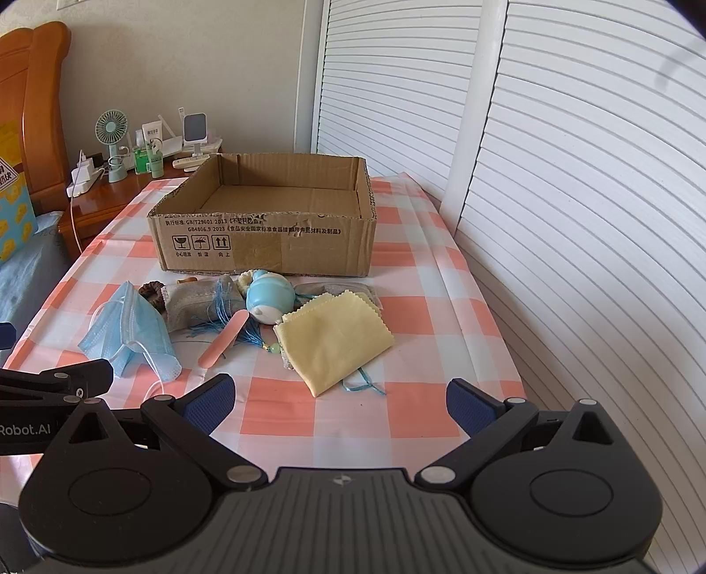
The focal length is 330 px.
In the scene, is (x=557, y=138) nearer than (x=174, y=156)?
Yes

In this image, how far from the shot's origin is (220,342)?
273 millimetres

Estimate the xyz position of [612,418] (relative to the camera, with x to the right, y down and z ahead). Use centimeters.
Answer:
(34.3, 15.0, 29.8)

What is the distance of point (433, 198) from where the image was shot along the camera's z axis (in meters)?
0.61

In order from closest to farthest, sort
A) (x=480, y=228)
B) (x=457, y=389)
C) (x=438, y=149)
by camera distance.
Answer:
(x=457, y=389)
(x=480, y=228)
(x=438, y=149)

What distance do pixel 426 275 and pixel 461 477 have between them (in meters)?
0.34

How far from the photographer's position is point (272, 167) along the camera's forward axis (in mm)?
504

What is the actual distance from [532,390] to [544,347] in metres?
0.08

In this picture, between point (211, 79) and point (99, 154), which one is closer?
point (99, 154)

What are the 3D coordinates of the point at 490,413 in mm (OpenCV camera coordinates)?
(49, 37, 98)

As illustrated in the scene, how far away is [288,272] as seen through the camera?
0.36 meters

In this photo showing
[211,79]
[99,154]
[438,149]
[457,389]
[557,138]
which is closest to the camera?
[457,389]

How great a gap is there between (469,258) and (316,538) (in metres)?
0.52

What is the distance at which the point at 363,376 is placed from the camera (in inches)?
10.51

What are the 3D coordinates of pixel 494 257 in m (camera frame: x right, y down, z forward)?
(0.225, -0.067, 0.458)

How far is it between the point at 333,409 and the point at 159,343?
15.2 cm

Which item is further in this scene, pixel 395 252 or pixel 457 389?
pixel 395 252

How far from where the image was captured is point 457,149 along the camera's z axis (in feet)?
1.51

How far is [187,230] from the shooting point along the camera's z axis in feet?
1.03

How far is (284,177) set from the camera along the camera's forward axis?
0.52 m

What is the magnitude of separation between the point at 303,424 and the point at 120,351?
16.7 centimetres

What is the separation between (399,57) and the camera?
1.826 ft

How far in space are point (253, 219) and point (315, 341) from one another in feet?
0.46
